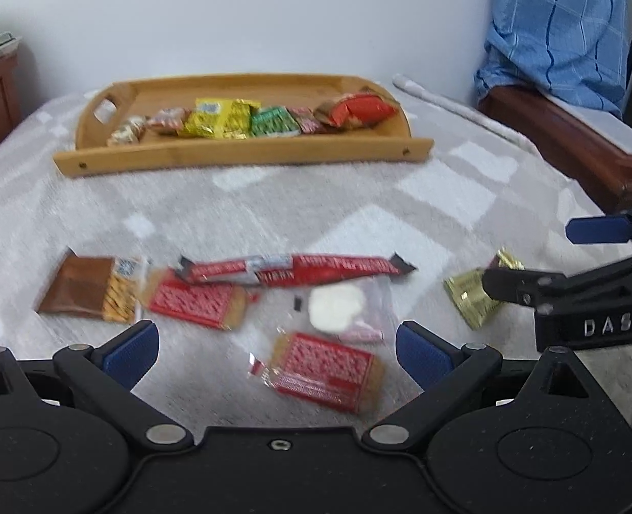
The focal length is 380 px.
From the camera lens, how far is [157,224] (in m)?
0.277

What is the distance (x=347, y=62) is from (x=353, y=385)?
668 millimetres

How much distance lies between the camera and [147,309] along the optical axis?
216 millimetres

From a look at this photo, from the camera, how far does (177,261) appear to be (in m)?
0.252

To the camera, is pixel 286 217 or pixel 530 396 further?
pixel 286 217

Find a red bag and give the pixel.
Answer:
[357, 110]

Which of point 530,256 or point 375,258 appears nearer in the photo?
point 375,258

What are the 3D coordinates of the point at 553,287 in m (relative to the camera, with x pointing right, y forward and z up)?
(0.108, 0.147, -0.016)

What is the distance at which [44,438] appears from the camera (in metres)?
0.049

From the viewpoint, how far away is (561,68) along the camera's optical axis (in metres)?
0.619

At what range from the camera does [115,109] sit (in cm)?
41.8

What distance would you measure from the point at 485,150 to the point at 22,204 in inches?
21.45

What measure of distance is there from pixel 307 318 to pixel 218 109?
26.4cm

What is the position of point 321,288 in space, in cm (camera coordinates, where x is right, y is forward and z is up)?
(0.4, 23.4, -1.9)

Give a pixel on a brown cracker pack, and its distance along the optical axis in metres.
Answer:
[91,289], 0.211 metres

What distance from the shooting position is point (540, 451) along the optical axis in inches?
2.08

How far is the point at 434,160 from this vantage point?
15.71 inches

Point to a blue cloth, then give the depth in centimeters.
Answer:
(552, 6), 55.6 centimeters

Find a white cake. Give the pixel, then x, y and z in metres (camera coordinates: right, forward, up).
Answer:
(340, 307), at (0.015, 0.221, -0.030)

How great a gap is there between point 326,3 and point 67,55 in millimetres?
515

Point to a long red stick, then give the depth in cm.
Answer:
(298,267), 23.9 cm

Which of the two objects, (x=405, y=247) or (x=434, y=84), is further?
(x=434, y=84)

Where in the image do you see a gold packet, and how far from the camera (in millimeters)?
(471, 296), 255 millimeters
